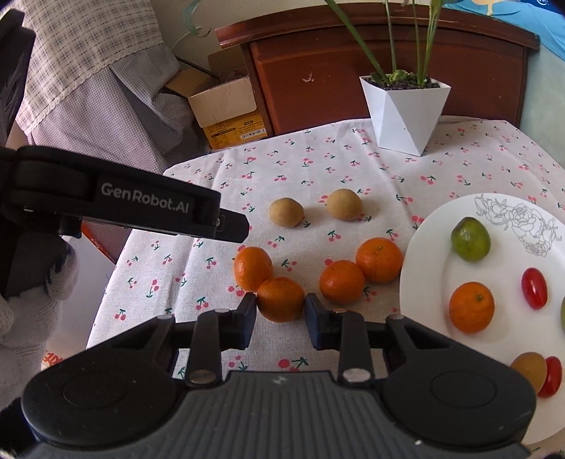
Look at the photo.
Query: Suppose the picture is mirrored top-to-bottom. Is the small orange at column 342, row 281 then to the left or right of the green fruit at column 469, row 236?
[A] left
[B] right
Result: A
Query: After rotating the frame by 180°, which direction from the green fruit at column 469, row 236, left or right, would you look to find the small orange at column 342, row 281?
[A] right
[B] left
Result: A
